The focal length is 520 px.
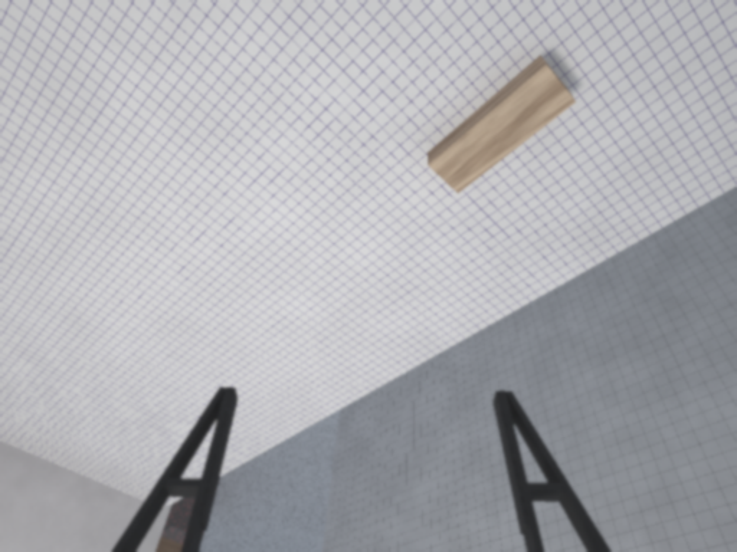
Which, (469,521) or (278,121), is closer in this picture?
(278,121)

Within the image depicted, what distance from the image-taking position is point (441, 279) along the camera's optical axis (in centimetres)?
46.6

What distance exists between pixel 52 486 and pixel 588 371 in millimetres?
801

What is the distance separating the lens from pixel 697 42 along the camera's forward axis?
32.5cm

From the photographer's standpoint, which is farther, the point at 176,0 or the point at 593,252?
the point at 593,252

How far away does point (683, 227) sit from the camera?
83.0 cm

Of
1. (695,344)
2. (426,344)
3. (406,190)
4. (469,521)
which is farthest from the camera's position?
(469,521)

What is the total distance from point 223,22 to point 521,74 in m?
0.197

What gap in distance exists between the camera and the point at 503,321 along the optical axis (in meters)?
1.012

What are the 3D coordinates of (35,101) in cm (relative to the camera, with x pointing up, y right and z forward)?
(12.8, -24.4, 37.8)

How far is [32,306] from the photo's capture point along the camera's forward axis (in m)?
0.524

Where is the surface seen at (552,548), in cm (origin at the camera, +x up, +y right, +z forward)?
(-36.3, 24.4, 68.5)

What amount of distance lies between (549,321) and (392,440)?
39.4 cm

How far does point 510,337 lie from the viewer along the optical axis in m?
0.972

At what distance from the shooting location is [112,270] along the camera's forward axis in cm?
48.4

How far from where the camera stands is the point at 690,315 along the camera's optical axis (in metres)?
0.734

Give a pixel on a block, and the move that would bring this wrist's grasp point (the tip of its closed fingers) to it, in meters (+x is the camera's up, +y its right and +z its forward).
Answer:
(500, 125), offset (0.130, 0.090, 0.224)

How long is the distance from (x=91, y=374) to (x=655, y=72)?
2.029ft
